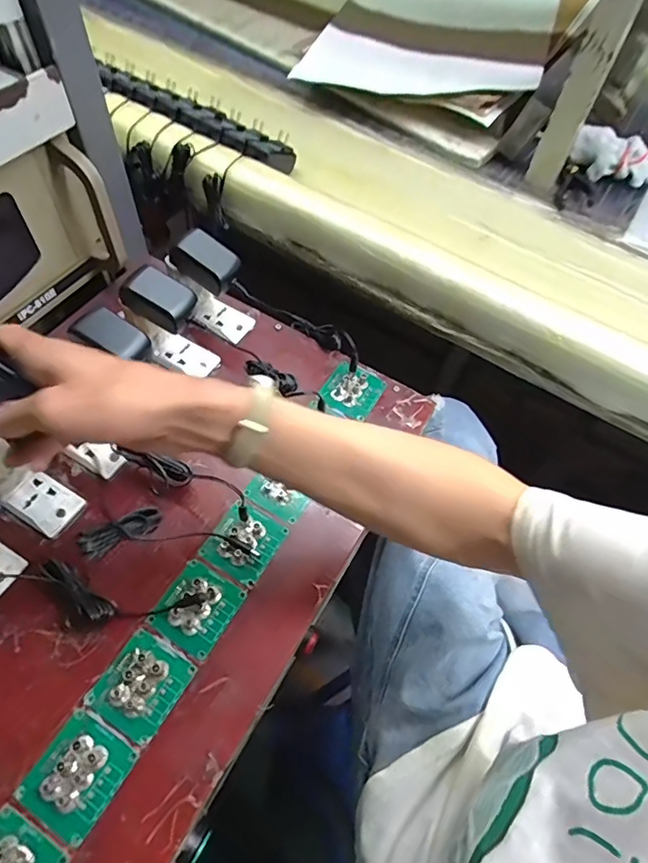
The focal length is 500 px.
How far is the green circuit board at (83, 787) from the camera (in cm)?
37.3
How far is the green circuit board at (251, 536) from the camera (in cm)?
47.3
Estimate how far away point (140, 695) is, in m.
0.404
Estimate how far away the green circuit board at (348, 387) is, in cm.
57.3
